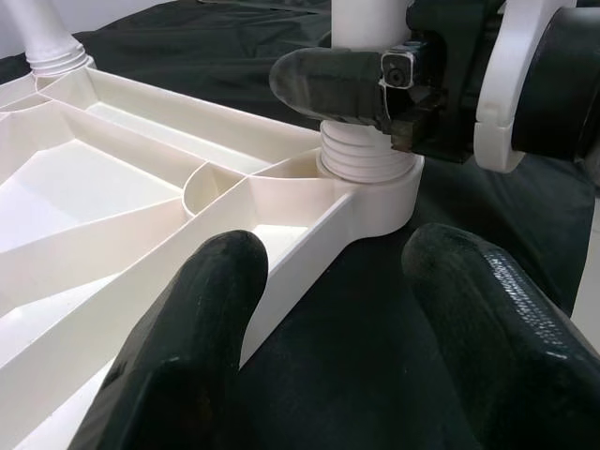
### Give me the depth of the surface at (50, 169).
Roughly 0.262m

### Give me the depth of the surface at (307, 289).
Roughly 0.182m

### Give me the depth of the surface at (45, 49).
Roughly 0.313m

### Give me the depth of the surface at (94, 187).
Roughly 0.242m

### Give me the depth of the surface at (512, 157).
Roughly 0.130m

### Give me the depth of the surface at (250, 14).
Roughly 0.498m

